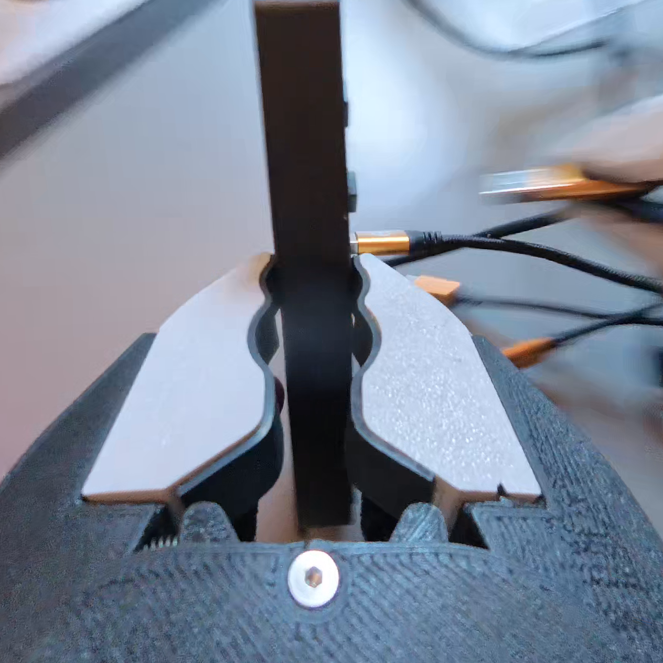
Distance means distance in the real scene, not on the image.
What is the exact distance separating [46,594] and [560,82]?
0.337m

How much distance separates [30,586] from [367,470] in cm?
4.9

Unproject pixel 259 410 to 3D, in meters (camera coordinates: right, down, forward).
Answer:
(-0.013, 0.013, 0.077)

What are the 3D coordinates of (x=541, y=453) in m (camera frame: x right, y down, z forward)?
(0.034, 0.019, 0.073)

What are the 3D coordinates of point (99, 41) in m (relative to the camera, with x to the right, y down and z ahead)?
(-0.167, -0.209, 0.276)

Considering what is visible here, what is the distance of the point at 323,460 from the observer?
0.134 metres

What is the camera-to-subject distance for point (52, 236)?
0.776 feet

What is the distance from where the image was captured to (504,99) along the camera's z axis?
258 millimetres

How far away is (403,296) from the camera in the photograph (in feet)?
0.352

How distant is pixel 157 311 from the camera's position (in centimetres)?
22.5

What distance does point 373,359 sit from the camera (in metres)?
0.089

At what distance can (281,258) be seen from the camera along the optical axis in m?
0.113

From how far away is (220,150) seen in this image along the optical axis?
0.251 meters

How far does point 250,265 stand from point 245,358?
38mm

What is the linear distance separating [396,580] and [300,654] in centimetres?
1.3

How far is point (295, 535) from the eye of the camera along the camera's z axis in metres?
0.196
